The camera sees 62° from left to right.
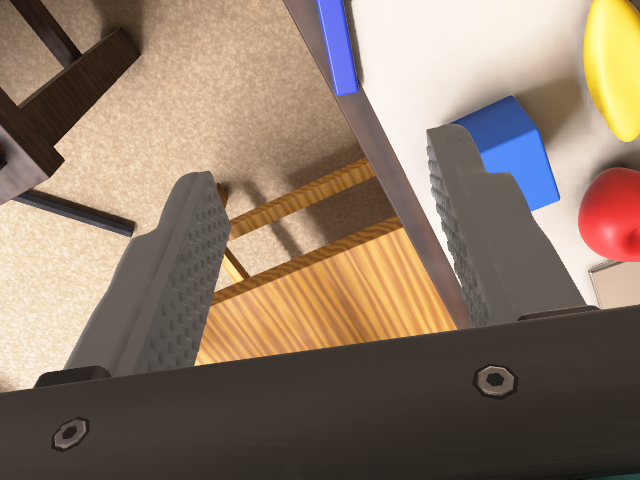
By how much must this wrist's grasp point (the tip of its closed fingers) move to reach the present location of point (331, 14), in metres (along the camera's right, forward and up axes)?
(0.005, 0.135, 0.104)

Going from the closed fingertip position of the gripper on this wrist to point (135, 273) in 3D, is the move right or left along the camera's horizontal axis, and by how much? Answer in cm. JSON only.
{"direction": "left", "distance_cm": 4.0}

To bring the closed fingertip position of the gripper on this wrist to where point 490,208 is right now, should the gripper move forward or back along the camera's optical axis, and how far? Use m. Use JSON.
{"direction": "back", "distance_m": 0.046}

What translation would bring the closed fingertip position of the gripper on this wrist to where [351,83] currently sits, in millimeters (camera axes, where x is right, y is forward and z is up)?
(17, 157, 73)

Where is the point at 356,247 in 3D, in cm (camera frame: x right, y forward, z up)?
(5.1, 74.5, -1.0)

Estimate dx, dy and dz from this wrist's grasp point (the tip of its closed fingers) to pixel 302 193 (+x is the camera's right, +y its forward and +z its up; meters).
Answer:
(-0.034, 0.869, 0.072)

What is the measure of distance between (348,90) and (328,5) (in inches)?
1.87

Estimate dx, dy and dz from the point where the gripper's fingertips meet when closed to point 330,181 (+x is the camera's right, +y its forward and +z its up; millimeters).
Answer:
(19, 852, 93)

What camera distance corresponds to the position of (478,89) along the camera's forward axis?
31.7 cm

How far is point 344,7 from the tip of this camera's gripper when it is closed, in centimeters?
17.6

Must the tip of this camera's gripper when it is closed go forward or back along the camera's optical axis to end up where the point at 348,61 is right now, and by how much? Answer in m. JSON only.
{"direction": "forward", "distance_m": 0.149}

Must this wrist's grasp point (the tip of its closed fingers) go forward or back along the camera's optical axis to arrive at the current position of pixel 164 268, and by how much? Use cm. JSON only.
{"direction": "back", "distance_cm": 3.8}

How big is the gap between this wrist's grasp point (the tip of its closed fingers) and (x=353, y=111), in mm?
186

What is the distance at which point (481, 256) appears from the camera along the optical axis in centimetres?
9.6

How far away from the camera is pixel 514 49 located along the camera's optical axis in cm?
30.4

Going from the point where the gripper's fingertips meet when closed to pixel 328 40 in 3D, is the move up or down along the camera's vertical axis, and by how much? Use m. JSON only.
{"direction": "up", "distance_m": 0.093}

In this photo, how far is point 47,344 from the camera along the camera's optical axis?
60.68 inches

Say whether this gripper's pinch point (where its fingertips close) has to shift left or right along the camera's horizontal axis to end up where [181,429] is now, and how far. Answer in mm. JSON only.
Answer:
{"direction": "left", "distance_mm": 17}

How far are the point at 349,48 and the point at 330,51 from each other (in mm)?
11
